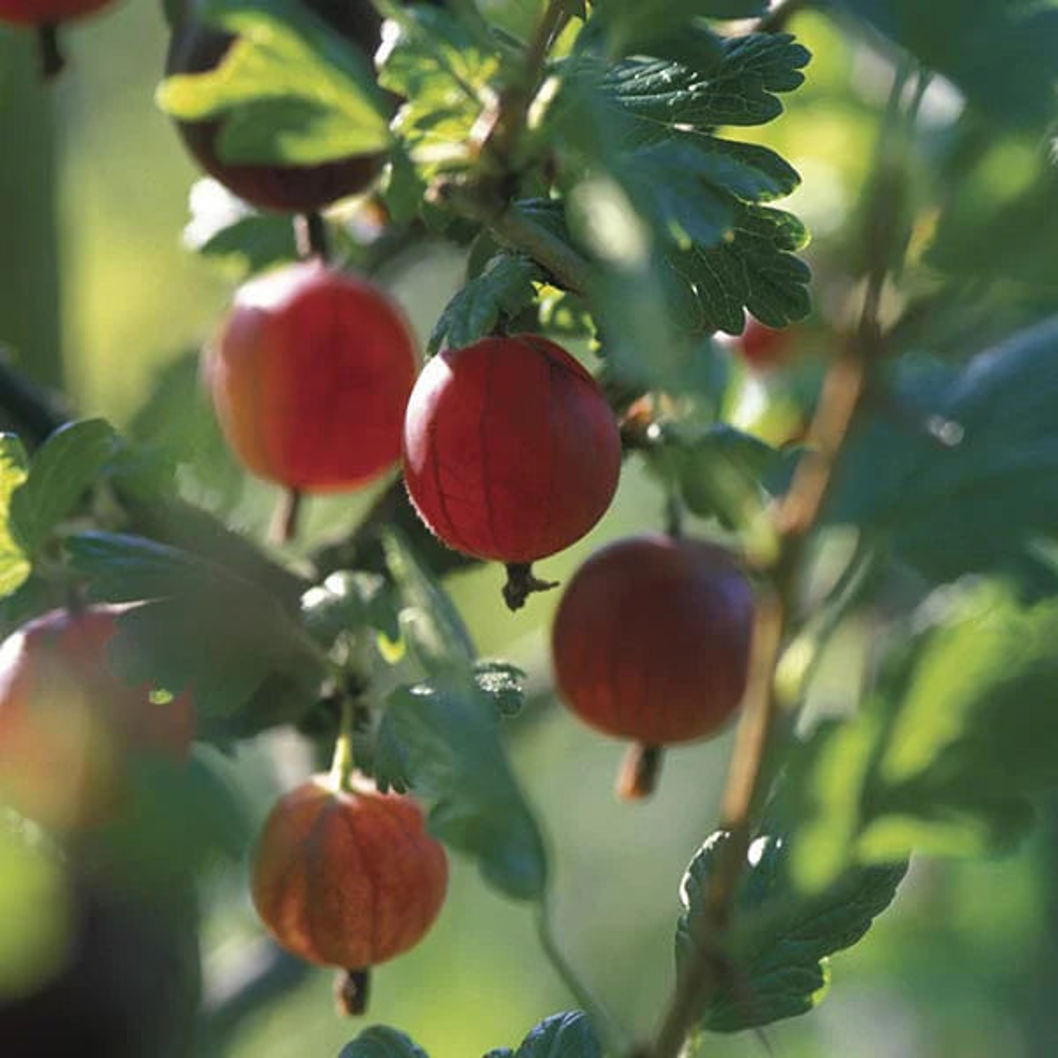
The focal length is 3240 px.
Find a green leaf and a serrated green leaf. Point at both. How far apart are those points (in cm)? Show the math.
Green leaf: pixel (187, 619), depth: about 27.2 cm
Serrated green leaf: pixel (778, 931), depth: about 25.2 cm
Offset across the image: about 5.4 cm
Depth offset = 27.2 - 25.2 = 2.0 cm
Straight-line distance = sqrt(offset across the image^2 + depth offset^2) = sqrt(5.4^2 + 2.0^2) = 5.8 cm
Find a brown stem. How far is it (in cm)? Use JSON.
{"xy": [515, 231], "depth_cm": 24.4}
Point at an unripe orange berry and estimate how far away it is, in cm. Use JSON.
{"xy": [312, 378], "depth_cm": 32.3}
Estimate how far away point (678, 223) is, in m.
0.23
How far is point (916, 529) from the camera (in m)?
0.21
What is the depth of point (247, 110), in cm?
23.1
